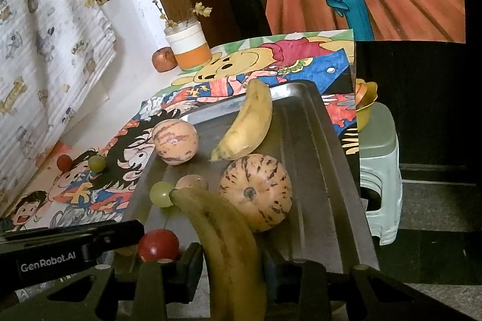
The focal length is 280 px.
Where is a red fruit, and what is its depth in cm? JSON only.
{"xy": [64, 161], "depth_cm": 41.2}
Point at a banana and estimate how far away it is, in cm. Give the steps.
Location: (248, 130)
Endpoints: (235, 120), (265, 136)
Apparent size = √((265 − 235)² + (136 − 120)²) = 34 px
Physical size ≈ 3.5 cm
Distance from the camera = focal length × physical size ÷ apparent size = 280 × 3.5 ÷ 34 = 28.8 cm
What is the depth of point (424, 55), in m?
0.61
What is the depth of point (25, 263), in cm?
10.6
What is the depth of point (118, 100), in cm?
59.8
